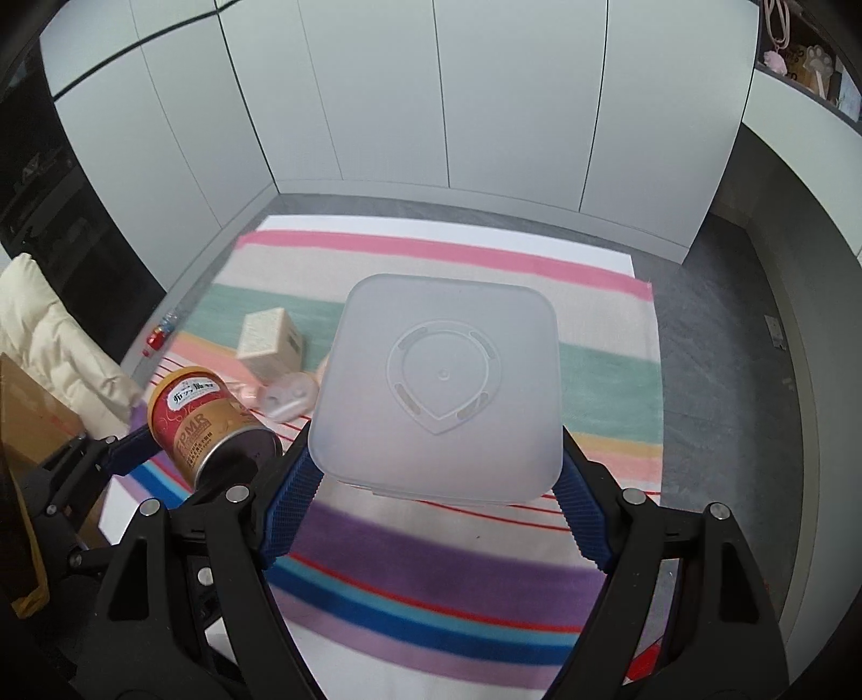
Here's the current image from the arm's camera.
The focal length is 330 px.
Suppose the beige cube box seen at (270, 341) and a cup placed at the exact middle of the image trade positions. Which way does the beige cube box seen at (270, 341) travel, right or left?
a. right
b. left
a
Suppose the beige cube box seen at (270, 341) and a cup placed at the exact middle of the image trade positions. Which way does the beige cube box seen at (270, 341) travel, left or right?
a. left
b. right
b
